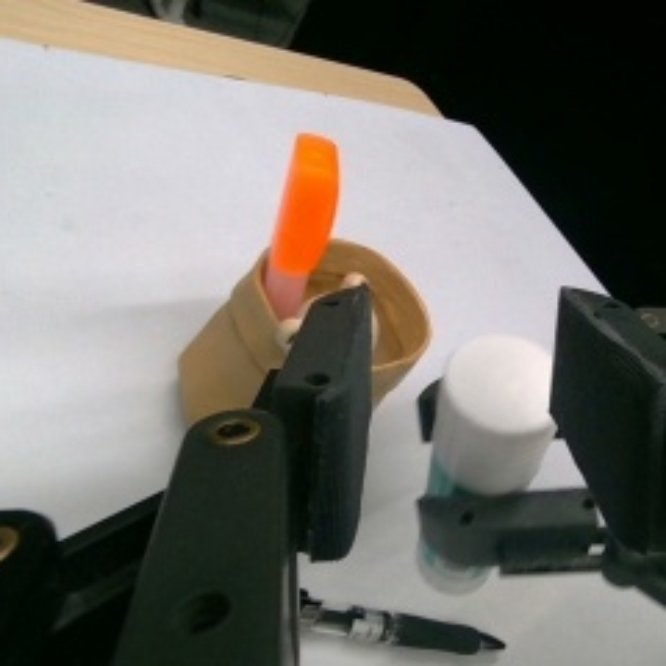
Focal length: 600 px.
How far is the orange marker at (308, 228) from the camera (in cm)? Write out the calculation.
Physical size ≈ 1.6 cm
Opposite edges: (279, 222), (327, 233)
Apparent size = √((327 − 279)² + (233 − 222)²) = 49 px
Distance = focal length × physical size ÷ apparent size = 600 × 1.6 ÷ 49 = 19.6 cm
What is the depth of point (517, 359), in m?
0.156
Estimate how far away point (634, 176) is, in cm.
98.2
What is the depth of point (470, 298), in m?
0.423
